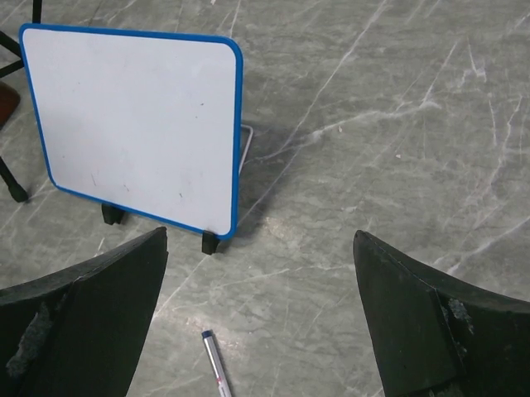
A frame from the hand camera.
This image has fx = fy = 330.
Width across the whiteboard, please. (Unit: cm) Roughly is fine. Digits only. 21
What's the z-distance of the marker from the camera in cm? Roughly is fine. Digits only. 37
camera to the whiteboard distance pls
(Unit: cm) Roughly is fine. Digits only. 35
